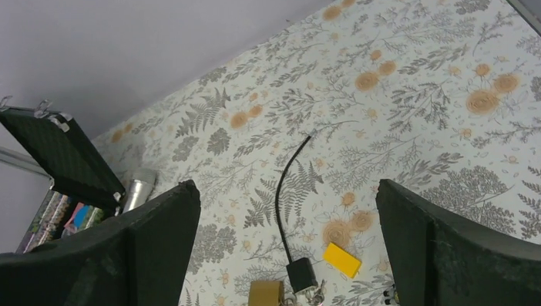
Please compute the straight-line distance between the surface at x=359, y=108 and the surface at x=345, y=111. (Unit: centimetres)
=> ~2.4 cm
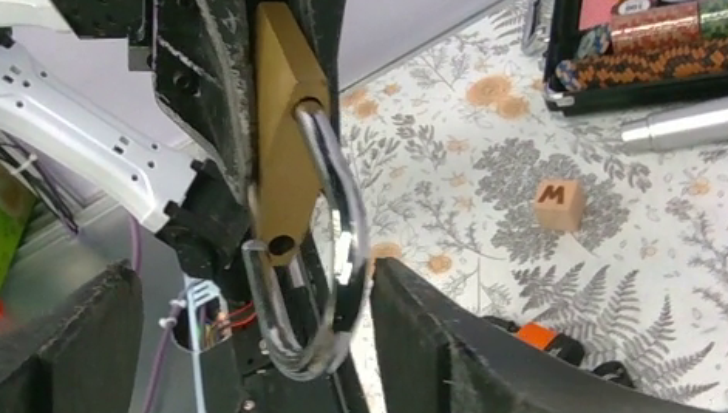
Please compute the straight-line distance between the surface at x=705, y=324 and the surface at x=481, y=136. (Unit: centimetres)
=> ~26.6 cm
